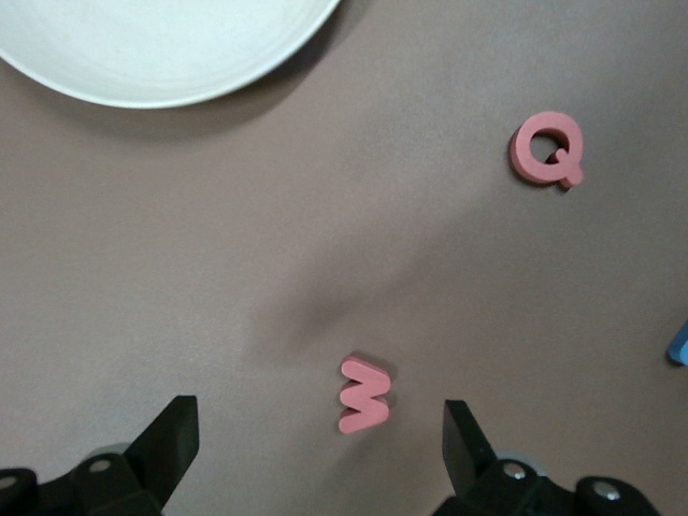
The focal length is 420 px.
**Question:** How far away from the viewer does the surface at [484, 38] sit? Round it. Use a full sentence.
**Answer:** The distance between the lens and the surface at [484, 38] is 0.20 m.

**Question:** What's the depth of the surface at [369, 271] in this frame? Round it. Use a full sentence.
**Answer:** The camera depth at the surface at [369, 271] is 0.21 m.

**Question:** Camera-to-surface at [70, 275] range? Round it. Use a full sentence.
**Answer:** Seen from the camera, the surface at [70, 275] lies at a depth of 0.21 m.

**Question:** Tell me the distance from the viewpoint to the surface at [386, 214]. Round it. Use a full sentence.
**Answer:** The surface at [386, 214] is at a depth of 0.20 m.

**Question:** Camera-to-surface at [474, 374] range? Round it. Use a full sentence.
**Answer:** The camera is separated from the surface at [474, 374] by 0.21 m.

**Question:** Can you tell how far the surface at [323, 501] is from the camera? Round it. Use a full sentence.
**Answer:** The distance between the lens and the surface at [323, 501] is 0.21 m.

**Question:** i need the depth for the surface at [367, 399]
Round it. Use a full sentence.
**Answer:** The range from the camera to the surface at [367, 399] is 0.20 m.

